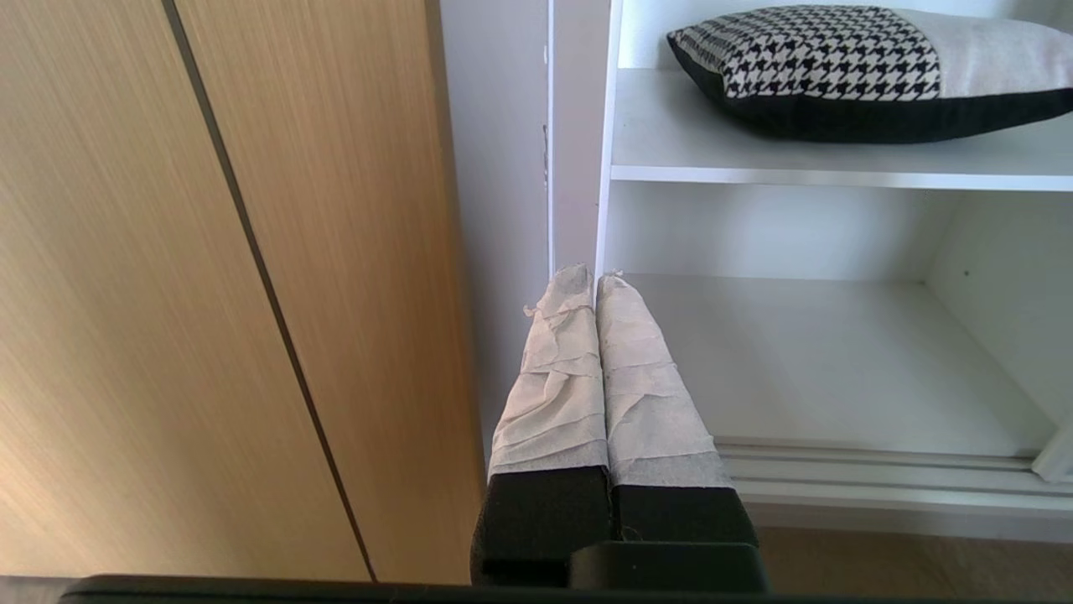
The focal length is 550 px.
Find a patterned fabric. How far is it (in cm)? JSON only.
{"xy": [843, 53], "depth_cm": 58.4}
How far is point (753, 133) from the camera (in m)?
0.691
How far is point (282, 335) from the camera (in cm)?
44.1
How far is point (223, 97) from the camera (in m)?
0.329
